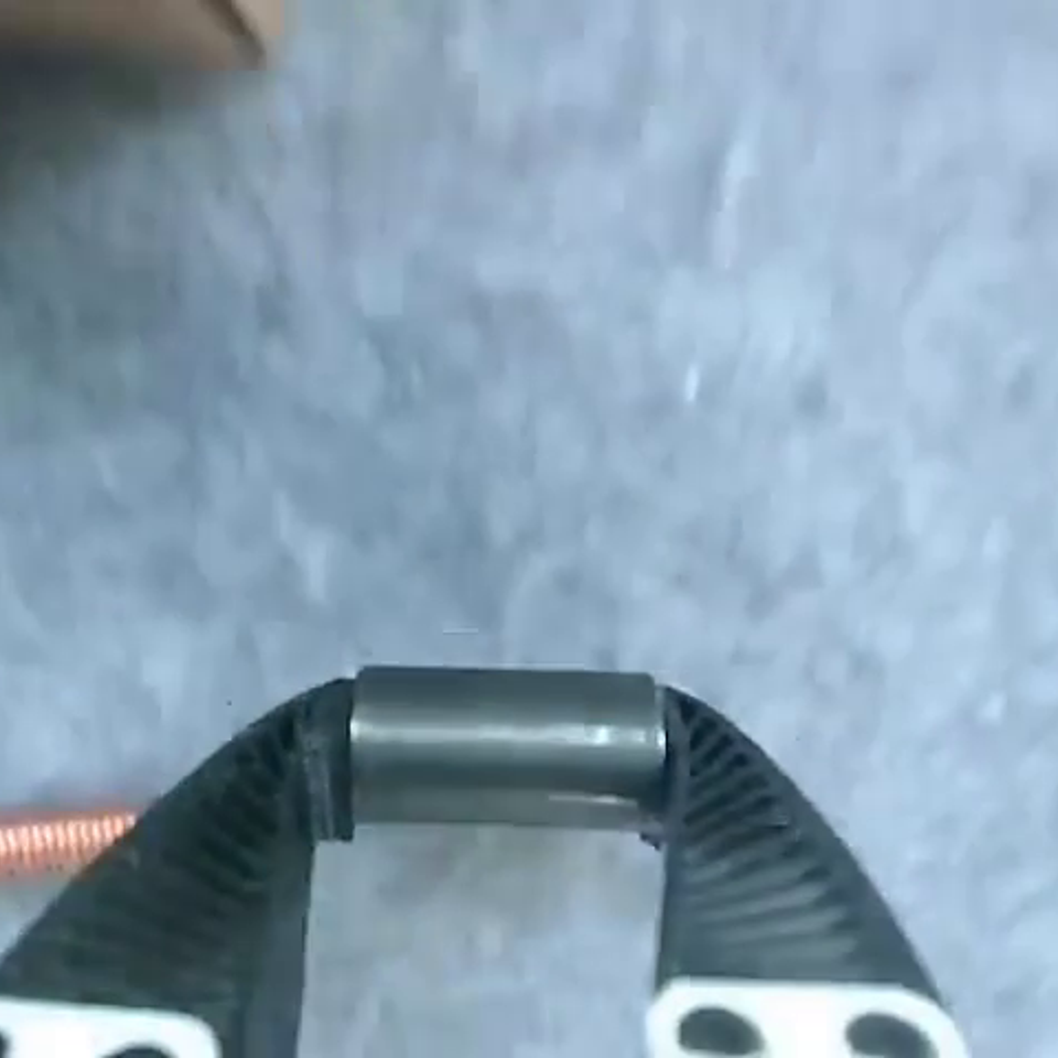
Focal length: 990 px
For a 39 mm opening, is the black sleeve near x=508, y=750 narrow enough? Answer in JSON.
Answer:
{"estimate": true}
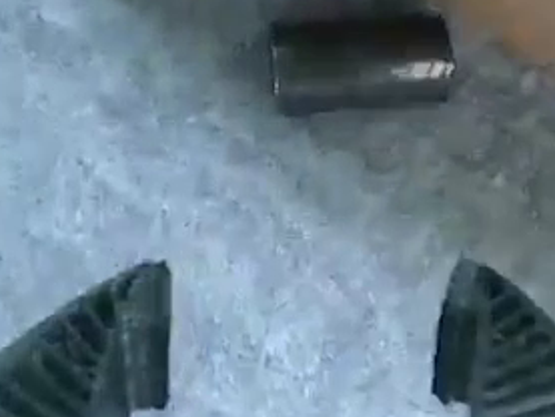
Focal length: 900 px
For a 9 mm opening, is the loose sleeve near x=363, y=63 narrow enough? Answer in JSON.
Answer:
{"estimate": false}
